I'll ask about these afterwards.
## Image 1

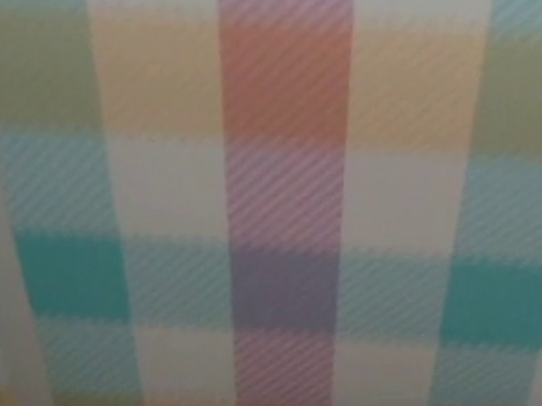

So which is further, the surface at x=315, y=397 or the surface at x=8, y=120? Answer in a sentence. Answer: The surface at x=315, y=397 is more distant.
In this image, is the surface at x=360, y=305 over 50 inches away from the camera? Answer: No
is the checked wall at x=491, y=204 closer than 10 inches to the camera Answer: No
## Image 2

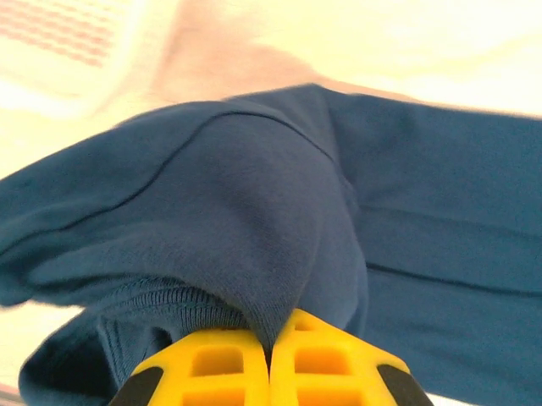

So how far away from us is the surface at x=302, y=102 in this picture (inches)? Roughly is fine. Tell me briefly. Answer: Roughly 10 inches from the viewpoint.
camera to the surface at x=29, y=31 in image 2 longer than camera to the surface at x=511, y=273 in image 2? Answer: Yes
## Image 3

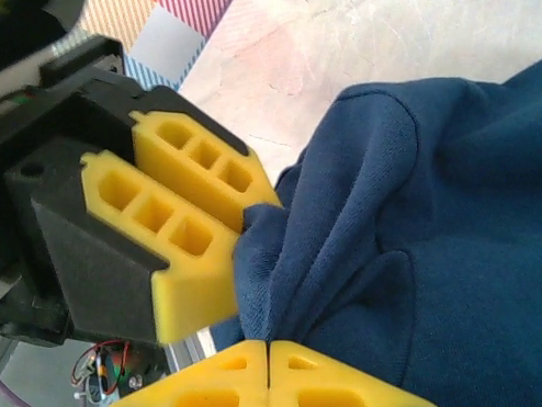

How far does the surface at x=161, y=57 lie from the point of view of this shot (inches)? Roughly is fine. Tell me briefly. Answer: Roughly 26 inches from the viewpoint.
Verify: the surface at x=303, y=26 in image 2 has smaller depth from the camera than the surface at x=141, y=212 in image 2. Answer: No
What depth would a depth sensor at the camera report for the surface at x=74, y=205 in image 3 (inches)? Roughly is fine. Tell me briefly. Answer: 4 inches.
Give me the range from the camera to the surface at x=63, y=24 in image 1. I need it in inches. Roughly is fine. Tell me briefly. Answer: About 20 inches from the camera.
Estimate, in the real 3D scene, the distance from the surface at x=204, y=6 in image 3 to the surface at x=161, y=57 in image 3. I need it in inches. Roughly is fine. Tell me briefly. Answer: ~4 inches
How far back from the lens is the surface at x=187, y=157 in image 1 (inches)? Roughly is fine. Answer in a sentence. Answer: It's roughly 21 inches from the lens.
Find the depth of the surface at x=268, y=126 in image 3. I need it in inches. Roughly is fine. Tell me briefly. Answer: Looks like 16 inches.
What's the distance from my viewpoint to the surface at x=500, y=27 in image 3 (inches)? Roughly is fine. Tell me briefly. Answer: Somewhere near 10 inches.
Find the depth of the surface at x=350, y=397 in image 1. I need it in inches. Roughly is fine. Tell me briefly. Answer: Estimated at 25 inches.
